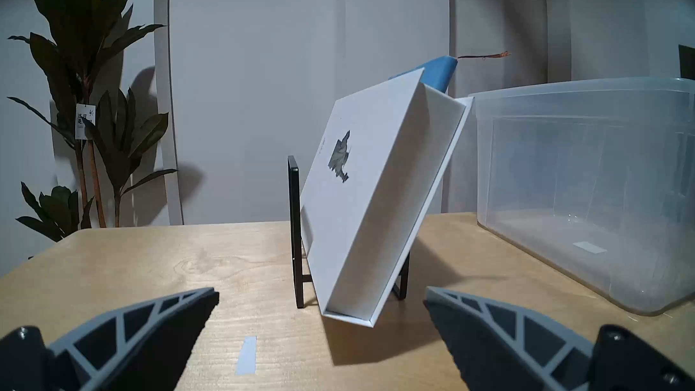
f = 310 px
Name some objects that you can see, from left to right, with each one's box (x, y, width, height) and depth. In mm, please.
white box: [301, 69, 169, 257]; 195 mm
blue object: [390, 56, 67, 37]; 245 mm

